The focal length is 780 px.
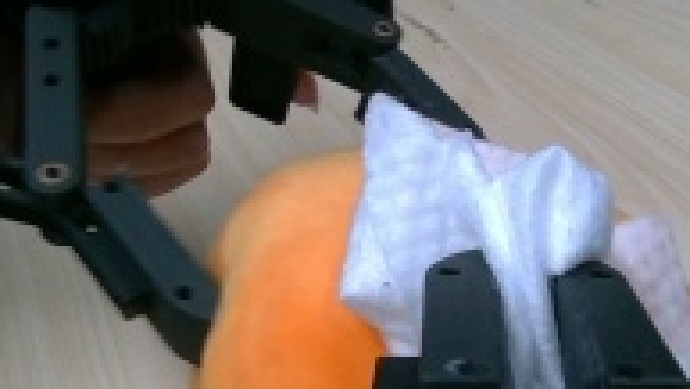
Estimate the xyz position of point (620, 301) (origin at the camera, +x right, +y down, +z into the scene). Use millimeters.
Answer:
(32, 12, 87)

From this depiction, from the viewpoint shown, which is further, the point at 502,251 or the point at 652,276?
the point at 652,276

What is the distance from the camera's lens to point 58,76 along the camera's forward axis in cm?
17.2

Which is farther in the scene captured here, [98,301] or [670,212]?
[98,301]

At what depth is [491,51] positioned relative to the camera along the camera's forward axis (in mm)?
398

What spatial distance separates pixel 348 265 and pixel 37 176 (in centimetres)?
7.2

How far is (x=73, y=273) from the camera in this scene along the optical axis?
33.5cm

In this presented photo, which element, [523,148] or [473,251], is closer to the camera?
[473,251]

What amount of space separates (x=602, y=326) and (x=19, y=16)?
0.155 m

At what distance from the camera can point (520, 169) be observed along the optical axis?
119 millimetres

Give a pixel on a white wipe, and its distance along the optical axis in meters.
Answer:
(488, 212), 0.111 meters

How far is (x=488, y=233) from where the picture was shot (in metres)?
0.108

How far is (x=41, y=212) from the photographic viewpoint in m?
0.160

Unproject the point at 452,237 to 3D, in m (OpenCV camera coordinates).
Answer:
(0.016, 0.006, 0.114)

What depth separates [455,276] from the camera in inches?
3.67

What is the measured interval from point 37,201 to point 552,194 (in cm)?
9.9

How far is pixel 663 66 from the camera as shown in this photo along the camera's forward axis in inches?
13.86

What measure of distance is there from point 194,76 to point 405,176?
0.118 meters
